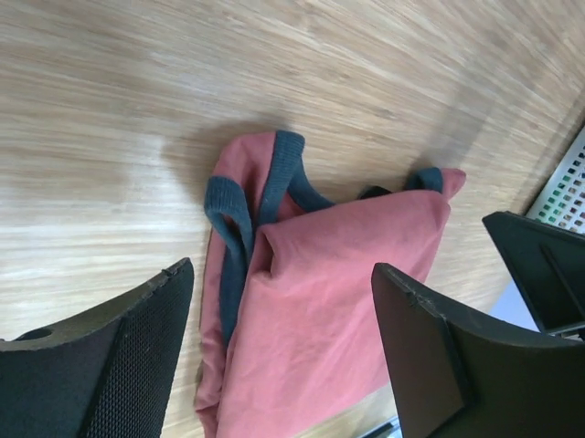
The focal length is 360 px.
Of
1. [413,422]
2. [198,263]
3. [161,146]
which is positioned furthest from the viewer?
[198,263]

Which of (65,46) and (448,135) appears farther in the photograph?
(448,135)

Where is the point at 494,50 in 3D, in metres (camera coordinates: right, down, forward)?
(0.149, -0.126, 0.262)

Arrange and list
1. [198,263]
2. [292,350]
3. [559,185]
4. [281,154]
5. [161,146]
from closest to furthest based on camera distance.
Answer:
[161,146] < [281,154] < [198,263] < [292,350] < [559,185]

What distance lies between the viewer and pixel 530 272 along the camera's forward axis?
8.71 inches

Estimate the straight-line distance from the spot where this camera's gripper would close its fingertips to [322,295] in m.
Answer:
0.079

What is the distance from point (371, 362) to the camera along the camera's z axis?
30.4 centimetres

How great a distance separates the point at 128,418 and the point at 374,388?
29.6cm

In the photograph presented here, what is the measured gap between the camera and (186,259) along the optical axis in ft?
0.487

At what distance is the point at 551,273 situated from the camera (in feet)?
0.707

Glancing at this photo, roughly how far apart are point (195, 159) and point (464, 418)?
0.482 ft

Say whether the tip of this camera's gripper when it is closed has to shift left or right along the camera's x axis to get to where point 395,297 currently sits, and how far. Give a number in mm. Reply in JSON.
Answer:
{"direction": "right", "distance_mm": 36}

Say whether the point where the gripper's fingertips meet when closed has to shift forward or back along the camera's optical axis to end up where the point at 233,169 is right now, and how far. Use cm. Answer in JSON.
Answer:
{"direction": "forward", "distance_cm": 2.0}

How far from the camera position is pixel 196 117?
0.531 ft

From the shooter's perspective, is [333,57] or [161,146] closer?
[161,146]

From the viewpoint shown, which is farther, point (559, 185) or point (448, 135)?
point (559, 185)

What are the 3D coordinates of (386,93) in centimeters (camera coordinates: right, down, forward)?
(5.7, -7.9, 22.2)

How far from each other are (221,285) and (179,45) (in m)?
0.132

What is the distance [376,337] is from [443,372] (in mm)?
219

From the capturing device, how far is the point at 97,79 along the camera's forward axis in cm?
13.2

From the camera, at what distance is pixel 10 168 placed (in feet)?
0.431

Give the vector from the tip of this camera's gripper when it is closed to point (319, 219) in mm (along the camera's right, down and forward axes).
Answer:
(18, -19, 56)

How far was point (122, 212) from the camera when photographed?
0.542 ft

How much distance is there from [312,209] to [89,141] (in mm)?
131

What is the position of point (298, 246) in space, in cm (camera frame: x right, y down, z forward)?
(0.3, 1.3, 18.5)

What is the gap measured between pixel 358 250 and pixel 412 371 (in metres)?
0.114

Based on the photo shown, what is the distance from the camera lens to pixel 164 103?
15.1 cm
